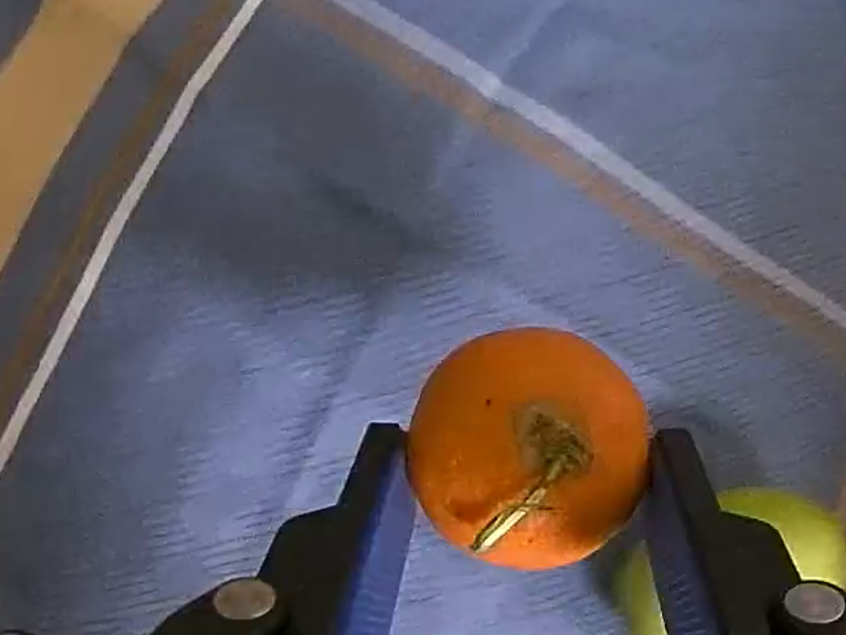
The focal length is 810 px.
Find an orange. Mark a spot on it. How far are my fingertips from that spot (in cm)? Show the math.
Where the fingertips would meet: at (515, 442), depth ≈ 13.1 cm
Orange: at (530, 433), depth ≈ 10.4 cm
Ahead = object depth - fingertip depth = 10.4 - 13.1 = -2.7 cm
Right of the fingertips ≈ 0.2 cm
Down from the fingertips ≈ -0.8 cm
Straight-line distance = √(ahead² + right² + down²) = √((-2.7)² + 0.2² + (-0.8)²) = 2.8 cm
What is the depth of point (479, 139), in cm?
18.7
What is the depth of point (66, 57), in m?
0.163
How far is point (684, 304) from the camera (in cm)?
19.2
